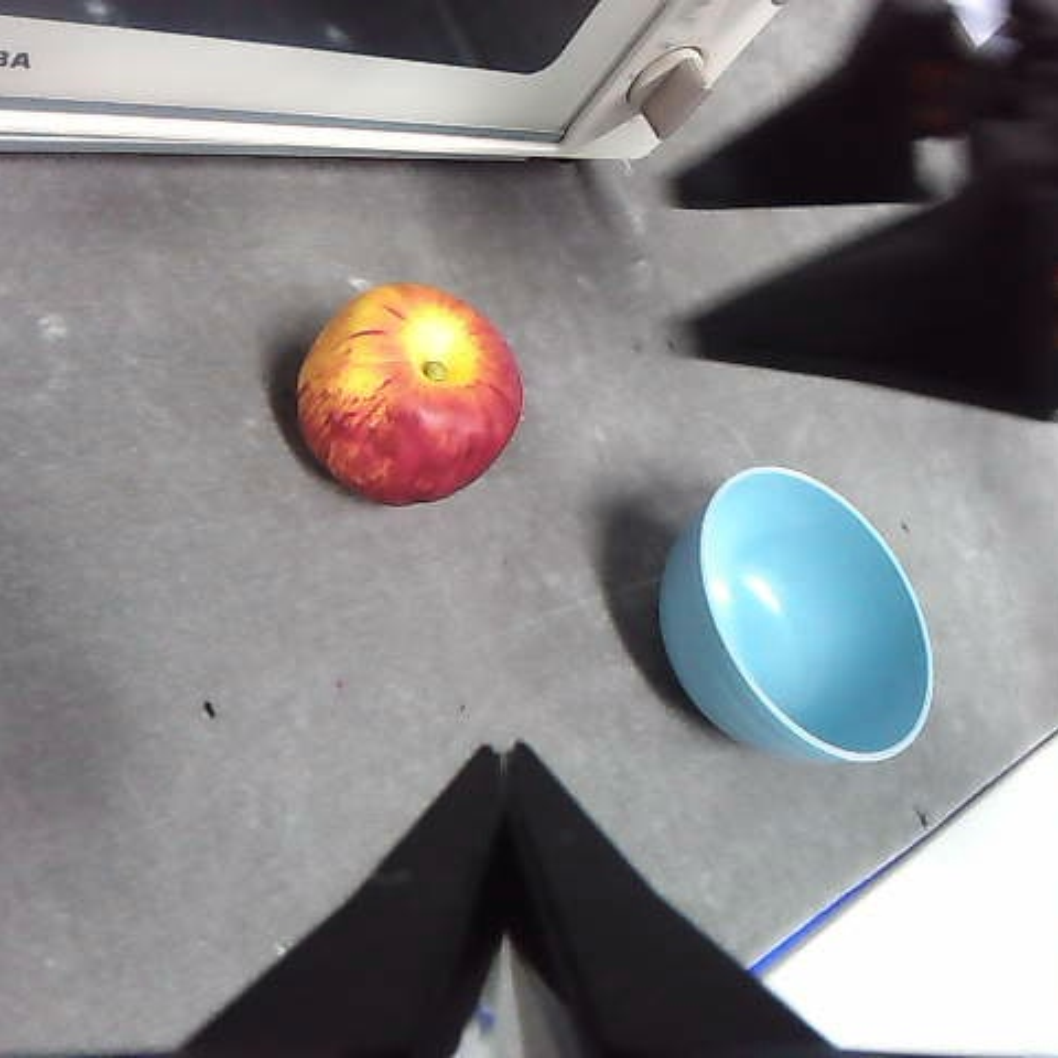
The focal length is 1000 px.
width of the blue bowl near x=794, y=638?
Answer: 4.7 in.
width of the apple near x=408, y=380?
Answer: 3.0 in.
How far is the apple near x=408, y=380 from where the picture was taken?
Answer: 12.7 in.
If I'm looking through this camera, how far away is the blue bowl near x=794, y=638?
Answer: 17.8 in.
